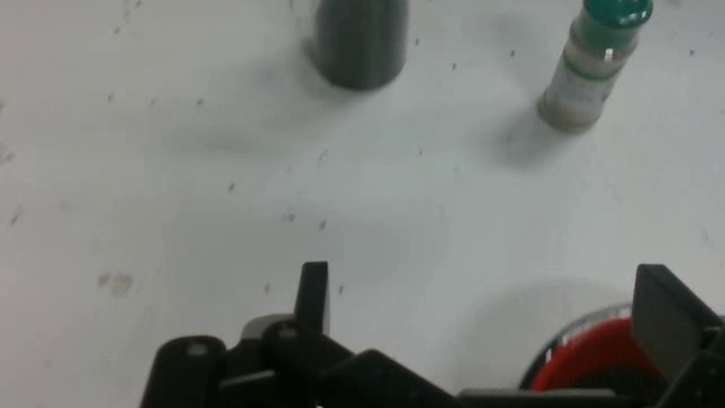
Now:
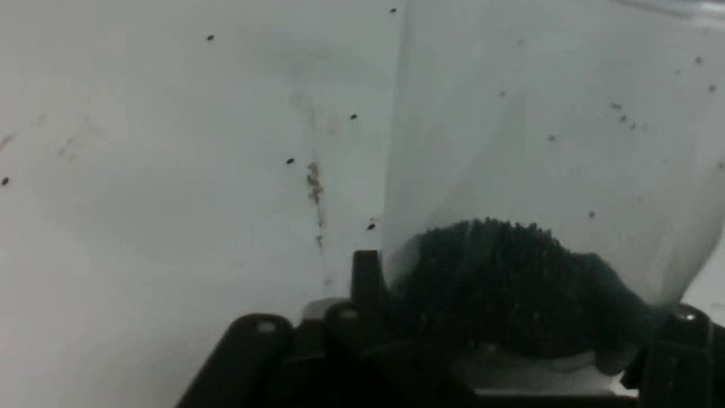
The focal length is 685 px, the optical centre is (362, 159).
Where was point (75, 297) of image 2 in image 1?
[187, 46]
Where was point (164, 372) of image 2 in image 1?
[233, 67]
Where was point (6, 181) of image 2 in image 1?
[137, 5]
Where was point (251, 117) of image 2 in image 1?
out of view
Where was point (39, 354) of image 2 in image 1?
[180, 68]
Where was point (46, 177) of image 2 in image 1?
[155, 0]
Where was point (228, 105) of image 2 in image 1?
out of view
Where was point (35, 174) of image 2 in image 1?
out of view
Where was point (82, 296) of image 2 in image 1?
[190, 45]
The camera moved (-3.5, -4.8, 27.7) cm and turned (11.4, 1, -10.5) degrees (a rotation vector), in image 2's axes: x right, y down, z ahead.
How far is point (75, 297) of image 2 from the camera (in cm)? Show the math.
Same point in image 1: (187, 46)
Lens distortion: small
With the camera's turn undone = (187, 46) rotated by (-11.4, -1, 10.5) degrees = (188, 152)
Disparity in y = 152 - 297 = -145 px
Pixels from centre = 152 - 159 = -7 px
Depth = (focal length * move down - pixels from centre * move ahead) / disparity = (685 * (-4.8) - (-7) * 27.7) / (-145) = (-3288 - (-193.9)) / (-145) = -3094.1 / (-145) = 21.3 cm
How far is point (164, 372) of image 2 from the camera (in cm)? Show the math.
Same point in image 1: (233, 67)
Lens distortion: small
With the camera's turn undone = (233, 67) rotated by (-11.4, -1, 10.5) degrees = (228, 180)
Disparity in y = 180 - 372 = -192 px
Pixels from centre = 180 - 159 = 21 px
Depth = (focal length * move down - pixels from centre * move ahead) / disparity = (685 * (-4.8) - 21 * 27.7) / (-192) = (-3288 - 581.7) / (-192) = -3869.7 / (-192) = 20.2 cm
